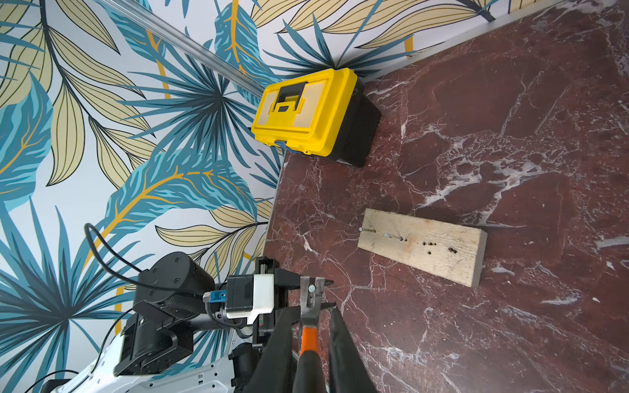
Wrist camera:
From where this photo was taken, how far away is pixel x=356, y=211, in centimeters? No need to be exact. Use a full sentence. The camera sees pixel x=356, y=211 at a depth of 54 centimetres.
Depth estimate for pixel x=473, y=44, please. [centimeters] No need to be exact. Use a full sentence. Measured from the camera, pixel x=473, y=44 is 43 centimetres away.
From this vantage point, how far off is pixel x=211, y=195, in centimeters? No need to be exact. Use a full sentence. The range from the camera to pixel x=211, y=195 is 76 centimetres.
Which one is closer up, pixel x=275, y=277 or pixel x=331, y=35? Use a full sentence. Of pixel x=275, y=277 and pixel x=331, y=35, nearest the camera position is pixel x=275, y=277.
